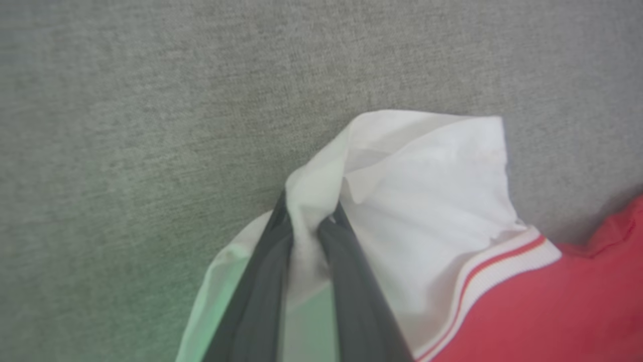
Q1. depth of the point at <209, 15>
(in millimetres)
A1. The point at <209, 15> sits about 88mm away.

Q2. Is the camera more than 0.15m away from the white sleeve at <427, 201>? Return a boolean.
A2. false

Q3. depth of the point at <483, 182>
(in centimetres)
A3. 10.9cm, roughly.

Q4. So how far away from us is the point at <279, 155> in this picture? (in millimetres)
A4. 93mm.

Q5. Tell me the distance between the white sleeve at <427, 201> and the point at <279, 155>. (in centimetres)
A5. Approximately 6.4cm.

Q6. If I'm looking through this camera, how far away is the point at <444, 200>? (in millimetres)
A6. 104mm, roughly.

